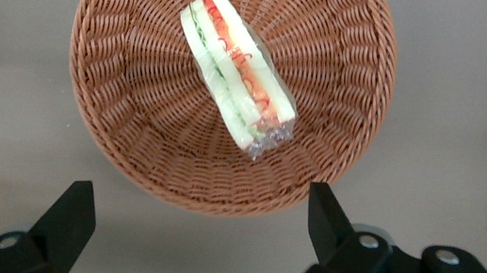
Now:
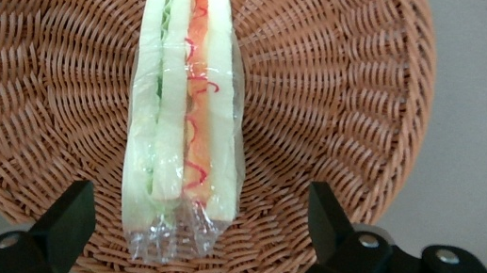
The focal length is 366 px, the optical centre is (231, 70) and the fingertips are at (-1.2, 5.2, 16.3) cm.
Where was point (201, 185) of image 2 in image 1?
[269, 106]
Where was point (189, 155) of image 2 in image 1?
[255, 96]
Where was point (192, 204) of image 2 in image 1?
[269, 117]
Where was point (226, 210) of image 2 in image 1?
[288, 112]
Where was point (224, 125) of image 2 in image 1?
[264, 71]
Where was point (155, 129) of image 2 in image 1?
[229, 92]
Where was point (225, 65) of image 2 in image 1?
[248, 41]
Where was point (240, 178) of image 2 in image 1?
[289, 96]
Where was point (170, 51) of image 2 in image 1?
[214, 50]
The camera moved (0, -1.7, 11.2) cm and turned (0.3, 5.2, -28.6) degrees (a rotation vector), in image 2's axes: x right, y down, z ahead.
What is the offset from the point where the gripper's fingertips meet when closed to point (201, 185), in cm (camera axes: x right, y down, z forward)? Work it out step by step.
Same point in image 1: (269, 106)
Lens distortion: small
Corrected for the turn = (269, 106) rotated by (-0.3, -5.2, 28.6) degrees = (215, 113)
Disparity in y = 113 - 185 = -72 px
Pixels from centre = 113 - 70 = 43 px
Depth = (focal length × move down - pixels from centre × move ahead) / disparity = (366 × (-1.7) - 43 × 11.2) / (-72) = (-622.2 - 481.6) / (-72) = -1103.8 / (-72) = 15.3 cm
Right of the camera = (x - centre x) × depth / focal length = (201 - 231) × 15.3 / 366 = -1.3 cm
Down from the camera = (y - centre y) × depth / focal length = (185 - 70) × 15.3 / 366 = 4.8 cm
From the fingertips = (right, down, depth) - fingertips = (-1.3, 4.8, 15.3) - (-1.2, 5.2, 16.3) = (-0.1, -0.4, -1.0) cm
If I closed now, would that point be between the fingertips? yes
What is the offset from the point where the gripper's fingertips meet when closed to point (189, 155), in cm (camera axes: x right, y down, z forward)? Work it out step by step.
Same point in image 1: (255, 96)
Lens distortion: small
Corrected for the turn = (255, 96) rotated by (-0.3, -5.2, 28.6) degrees = (207, 98)
Disparity in y = 98 - 155 = -57 px
Pixels from centre = 98 - 70 = 28 px
Depth = (focal length × move down - pixels from centre × move ahead) / disparity = (366 × (-1.7) - 28 × 11.2) / (-57) = (-622.2 - 313.6) / (-57) = -935.8 / (-57) = 16.4 cm
Right of the camera = (x - centre x) × depth / focal length = (189 - 231) × 16.4 / 366 = -1.9 cm
Down from the camera = (y - centre y) × depth / focal length = (155 - 70) × 16.4 / 366 = 3.8 cm
From the fingertips = (right, down, depth) - fingertips = (-1.9, 3.8, 16.4) - (-1.2, 5.2, 16.3) = (-0.7, -1.4, 0.1) cm
If I closed now, would that point be between the fingertips? maybe
